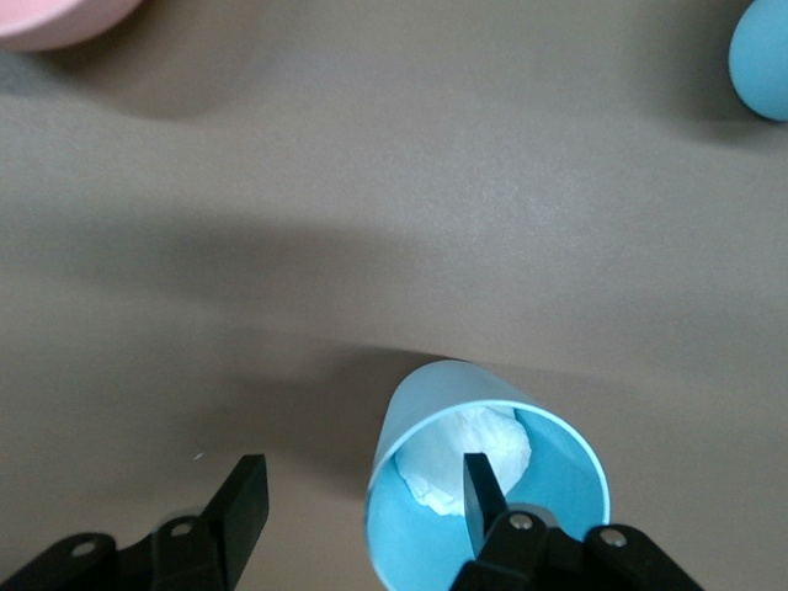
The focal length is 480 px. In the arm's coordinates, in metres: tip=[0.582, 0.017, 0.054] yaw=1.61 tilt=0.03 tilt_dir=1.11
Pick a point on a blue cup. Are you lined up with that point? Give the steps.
Blue cup: at (559, 480)
Going straight down, the gripper lands at: (365, 470)
Gap right in the image ≈ 0.070 m
Gap up in the image ≈ -0.009 m
Image right, in the arm's axes = (cos(yaw), sin(yaw)) = (cos(1.61), sin(1.61)) = (-0.039, 0.999)
Image up, in the arm's axes = (-sin(yaw), cos(yaw)) = (-0.999, -0.039)
Move = gap right × image right + gap up × image up = 0.070 × (-0.039, 0.999) + (-0.009) × (-0.999, -0.039) = (0.006, 0.070) m
Target = tip + move = (0.582, 0.017) + (0.006, 0.070) = (0.588, 0.087) m
Length of the move = √(0.006² + 0.070²) = 0.070 m
Lined up (within 0.02 m)? 0.070 ≥ 0.02, so no
